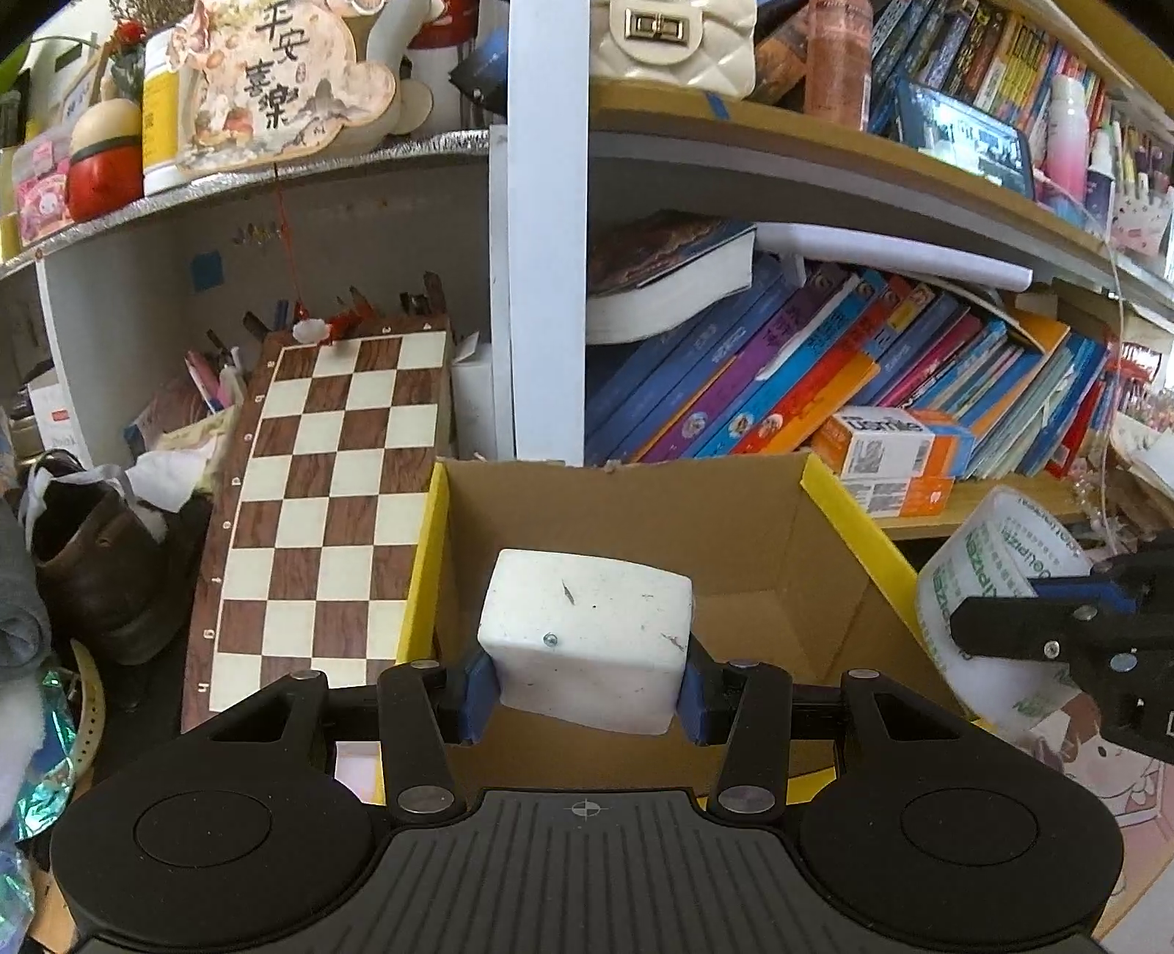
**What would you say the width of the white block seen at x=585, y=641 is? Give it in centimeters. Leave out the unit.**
5

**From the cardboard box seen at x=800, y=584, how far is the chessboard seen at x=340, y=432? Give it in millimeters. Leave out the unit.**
317

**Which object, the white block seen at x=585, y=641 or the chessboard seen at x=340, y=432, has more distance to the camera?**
chessboard

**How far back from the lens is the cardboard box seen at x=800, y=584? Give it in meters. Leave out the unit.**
0.35

